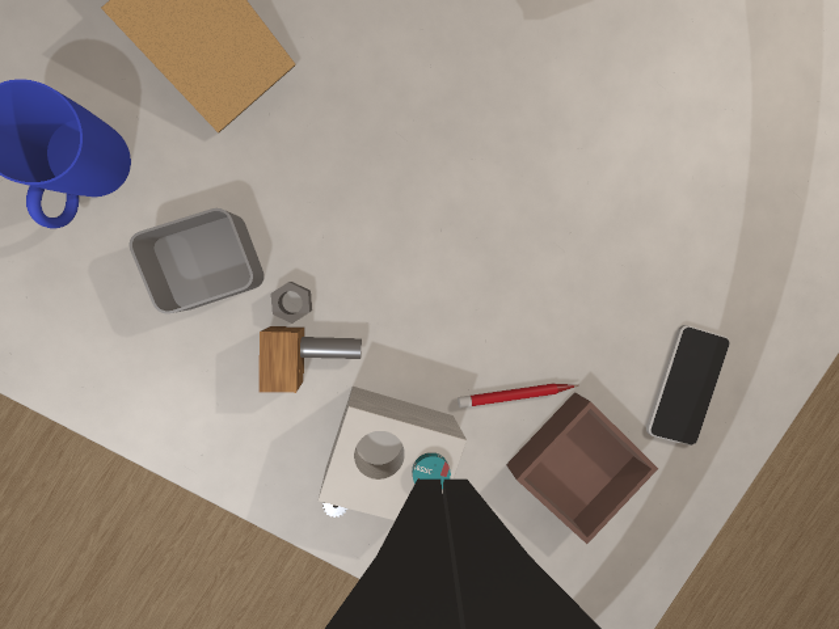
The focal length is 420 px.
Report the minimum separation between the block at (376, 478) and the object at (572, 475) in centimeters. 8.2
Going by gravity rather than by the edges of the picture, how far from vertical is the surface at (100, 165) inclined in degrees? 2
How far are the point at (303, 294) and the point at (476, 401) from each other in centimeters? 22.8
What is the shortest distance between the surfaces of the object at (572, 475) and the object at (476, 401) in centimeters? 0.8
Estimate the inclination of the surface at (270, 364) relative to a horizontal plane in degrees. 0
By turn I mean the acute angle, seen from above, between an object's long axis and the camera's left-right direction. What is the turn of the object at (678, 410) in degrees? 74
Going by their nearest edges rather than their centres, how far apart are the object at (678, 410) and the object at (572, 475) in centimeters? 2.7
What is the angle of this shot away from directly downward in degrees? 8
